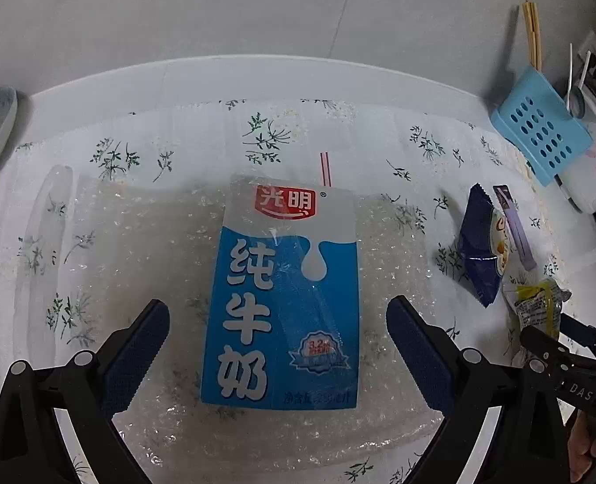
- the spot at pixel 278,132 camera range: 20.2 cm
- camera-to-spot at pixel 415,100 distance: 28.6 cm
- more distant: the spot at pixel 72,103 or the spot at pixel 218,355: the spot at pixel 72,103
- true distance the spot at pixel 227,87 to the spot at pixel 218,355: 23.8 cm
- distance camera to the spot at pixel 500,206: 23.8 cm
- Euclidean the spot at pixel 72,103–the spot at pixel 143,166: 15.9 cm
